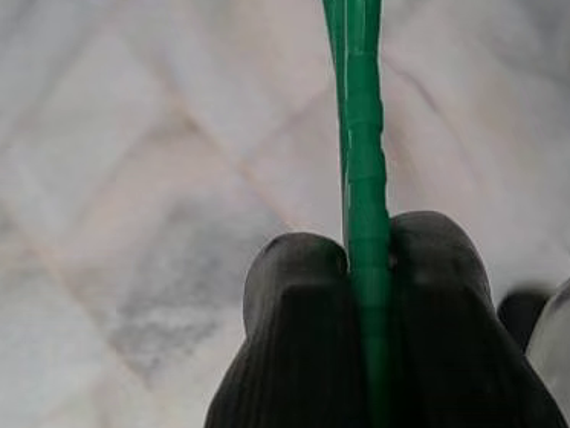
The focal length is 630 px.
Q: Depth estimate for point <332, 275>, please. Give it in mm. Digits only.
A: 78
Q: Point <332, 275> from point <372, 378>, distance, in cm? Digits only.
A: 1.4
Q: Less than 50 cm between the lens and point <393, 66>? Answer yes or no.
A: No
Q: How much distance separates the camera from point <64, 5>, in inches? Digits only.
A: 32.3
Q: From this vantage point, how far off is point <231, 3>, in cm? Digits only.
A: 72.8
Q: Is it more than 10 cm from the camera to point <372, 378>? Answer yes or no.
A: No
